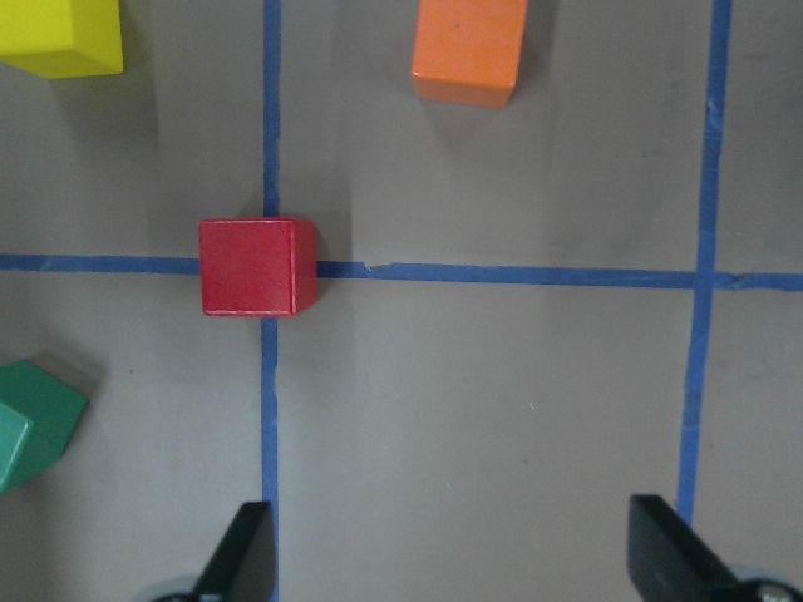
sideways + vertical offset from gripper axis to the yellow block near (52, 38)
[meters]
Left 0.186 meters / up 0.172 meters
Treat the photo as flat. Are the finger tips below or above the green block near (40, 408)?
Below
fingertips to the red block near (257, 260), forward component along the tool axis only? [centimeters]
13.8 centimeters
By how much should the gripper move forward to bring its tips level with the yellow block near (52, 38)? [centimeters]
14.4 centimeters
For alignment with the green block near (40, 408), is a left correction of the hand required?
Yes
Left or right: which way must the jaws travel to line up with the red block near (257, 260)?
Left
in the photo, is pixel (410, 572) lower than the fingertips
Yes
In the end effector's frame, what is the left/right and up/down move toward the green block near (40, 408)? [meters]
Left 0.215 meters / down 0.020 meters
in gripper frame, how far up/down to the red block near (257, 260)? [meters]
Up 0.063 meters
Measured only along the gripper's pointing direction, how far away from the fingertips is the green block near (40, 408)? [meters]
0.162 meters
